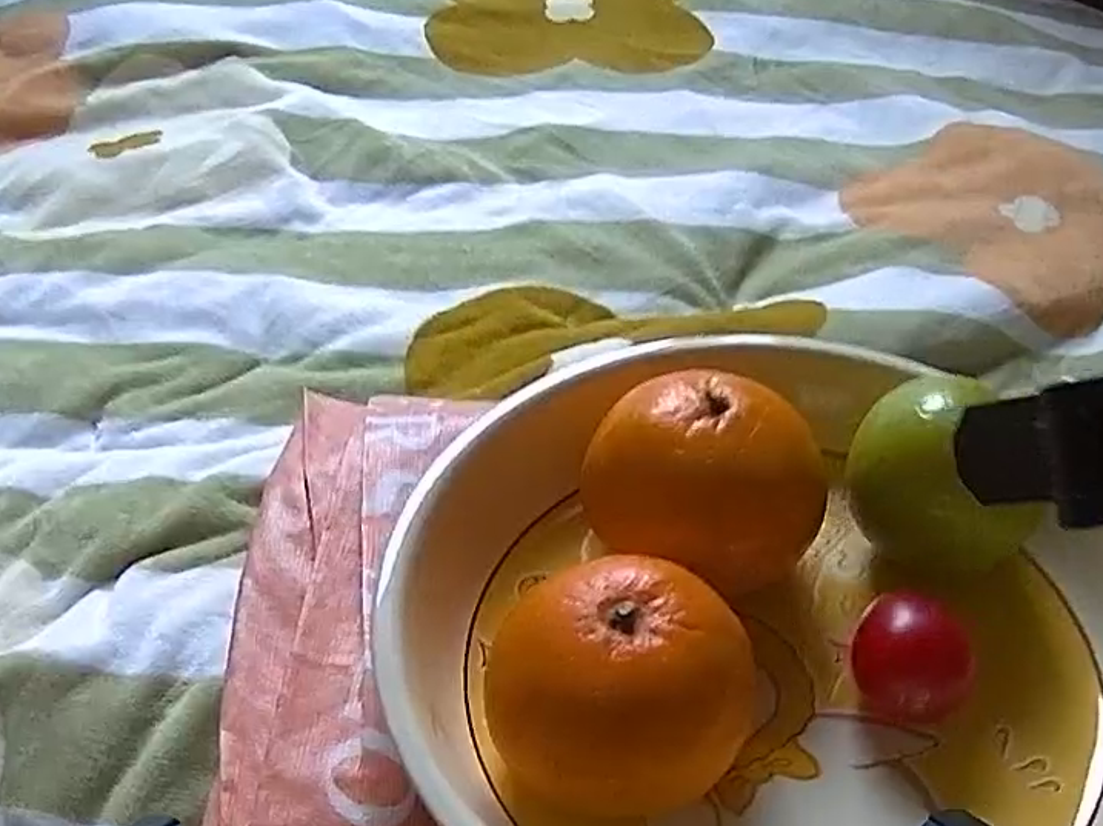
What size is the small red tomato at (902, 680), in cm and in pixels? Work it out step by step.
Physical size ≈ 3.2 cm
Opposite edges: (883, 724), (939, 600)
Size in the image = √((939 - 883)² + (724 - 600)²) = 136 px
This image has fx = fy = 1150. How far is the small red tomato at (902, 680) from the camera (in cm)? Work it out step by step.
Distance = focal length × physical size / size in the image = 1150 × 3.2 / 136 = 27.1 cm
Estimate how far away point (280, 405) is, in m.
0.663
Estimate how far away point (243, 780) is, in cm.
24.9
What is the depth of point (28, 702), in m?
0.493
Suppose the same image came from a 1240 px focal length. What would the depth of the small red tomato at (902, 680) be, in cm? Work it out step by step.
Distance = focal length × physical size / size in the image = 1240 × 3.2 / 136 = 29.2 cm
